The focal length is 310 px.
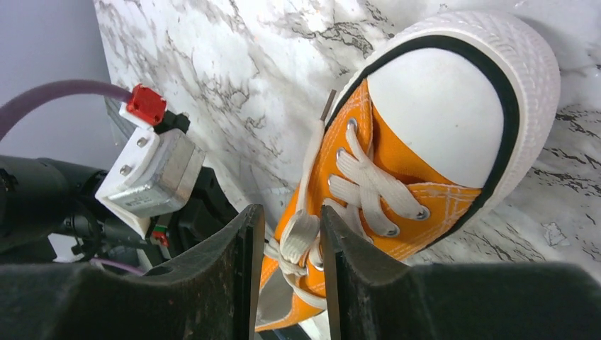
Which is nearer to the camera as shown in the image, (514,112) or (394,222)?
(514,112)

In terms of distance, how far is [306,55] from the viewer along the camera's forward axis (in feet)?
0.65

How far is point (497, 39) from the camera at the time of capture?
0.307 feet

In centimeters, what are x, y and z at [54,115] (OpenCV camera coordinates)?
(-47.4, -10.9, 58.1)

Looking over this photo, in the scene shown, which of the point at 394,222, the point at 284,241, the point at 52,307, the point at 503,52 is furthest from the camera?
the point at 284,241

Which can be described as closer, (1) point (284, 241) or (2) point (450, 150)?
(2) point (450, 150)

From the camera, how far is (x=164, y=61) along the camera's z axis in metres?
0.36

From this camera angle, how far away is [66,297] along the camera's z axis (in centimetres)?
3.2

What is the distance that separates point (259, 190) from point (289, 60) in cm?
13.8

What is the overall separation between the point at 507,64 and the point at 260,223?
0.10m

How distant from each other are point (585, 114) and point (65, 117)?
2.473 ft

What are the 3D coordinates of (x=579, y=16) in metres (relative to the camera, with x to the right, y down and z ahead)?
(0.095, -0.053, 0.104)

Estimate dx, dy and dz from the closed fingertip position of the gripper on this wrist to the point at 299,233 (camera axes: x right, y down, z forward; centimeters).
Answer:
(0.4, 1.2, 0.4)

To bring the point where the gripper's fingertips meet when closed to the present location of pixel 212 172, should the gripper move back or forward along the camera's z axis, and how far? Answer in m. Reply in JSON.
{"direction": "forward", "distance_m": 0.083}

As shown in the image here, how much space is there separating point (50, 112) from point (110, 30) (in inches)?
9.45

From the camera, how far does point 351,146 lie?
138mm

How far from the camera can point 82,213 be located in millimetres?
220

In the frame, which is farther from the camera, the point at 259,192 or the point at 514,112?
the point at 259,192

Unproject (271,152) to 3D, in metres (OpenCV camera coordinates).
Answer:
(-0.026, -0.017, 0.266)

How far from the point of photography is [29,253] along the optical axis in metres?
0.23

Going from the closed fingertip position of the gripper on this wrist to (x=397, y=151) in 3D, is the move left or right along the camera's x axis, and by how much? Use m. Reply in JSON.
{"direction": "right", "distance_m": 0.042}

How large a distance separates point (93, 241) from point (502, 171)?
264mm

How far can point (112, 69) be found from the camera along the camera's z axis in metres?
0.52

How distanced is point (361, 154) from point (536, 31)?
79 millimetres

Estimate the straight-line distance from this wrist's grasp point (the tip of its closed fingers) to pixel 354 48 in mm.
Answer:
97

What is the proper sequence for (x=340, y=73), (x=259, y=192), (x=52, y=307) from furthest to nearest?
(x=259, y=192)
(x=340, y=73)
(x=52, y=307)

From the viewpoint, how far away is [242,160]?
30.8cm
